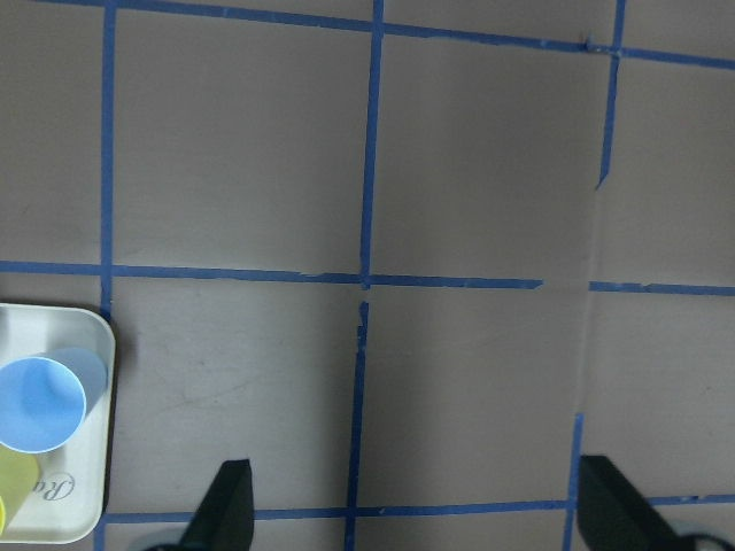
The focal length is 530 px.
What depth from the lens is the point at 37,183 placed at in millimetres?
472

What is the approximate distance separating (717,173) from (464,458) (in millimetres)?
405

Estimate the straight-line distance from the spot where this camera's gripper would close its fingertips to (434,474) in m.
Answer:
0.421

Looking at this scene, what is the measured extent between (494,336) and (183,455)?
1.077ft

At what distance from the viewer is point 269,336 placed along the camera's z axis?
514 mm

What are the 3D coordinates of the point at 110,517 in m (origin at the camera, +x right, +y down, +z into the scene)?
(-0.248, 0.229, 0.508)

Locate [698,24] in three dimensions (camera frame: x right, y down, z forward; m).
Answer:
(0.339, -0.262, 0.548)

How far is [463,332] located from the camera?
0.542 meters

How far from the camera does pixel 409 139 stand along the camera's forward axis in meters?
0.516

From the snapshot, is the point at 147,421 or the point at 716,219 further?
the point at 716,219

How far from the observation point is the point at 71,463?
1.626ft

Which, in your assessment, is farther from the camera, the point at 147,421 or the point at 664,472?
the point at 664,472

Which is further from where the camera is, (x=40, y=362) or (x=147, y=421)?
(x=147, y=421)

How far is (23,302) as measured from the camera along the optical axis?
18.87 inches

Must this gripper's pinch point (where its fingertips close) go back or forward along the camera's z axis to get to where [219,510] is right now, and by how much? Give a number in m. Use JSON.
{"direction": "back", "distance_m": 0.041}

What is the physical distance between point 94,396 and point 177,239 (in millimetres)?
153

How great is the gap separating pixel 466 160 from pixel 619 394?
0.990 ft

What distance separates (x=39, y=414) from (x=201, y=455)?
145mm

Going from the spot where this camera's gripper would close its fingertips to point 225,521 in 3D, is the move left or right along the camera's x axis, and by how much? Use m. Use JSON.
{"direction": "left", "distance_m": 0.045}

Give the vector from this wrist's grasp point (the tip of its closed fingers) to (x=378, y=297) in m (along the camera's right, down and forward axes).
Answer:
(-0.005, -0.037, 0.366)

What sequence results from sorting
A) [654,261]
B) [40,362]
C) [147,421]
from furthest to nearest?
[654,261]
[147,421]
[40,362]

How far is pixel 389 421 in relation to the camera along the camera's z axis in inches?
21.22

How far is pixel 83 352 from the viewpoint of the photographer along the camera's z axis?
47.1cm

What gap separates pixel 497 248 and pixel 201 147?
30.2 cm

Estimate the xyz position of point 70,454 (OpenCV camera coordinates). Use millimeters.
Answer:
(-280, 165, 495)

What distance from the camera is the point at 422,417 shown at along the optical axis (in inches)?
21.40

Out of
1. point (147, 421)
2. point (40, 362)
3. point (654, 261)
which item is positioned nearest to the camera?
point (40, 362)
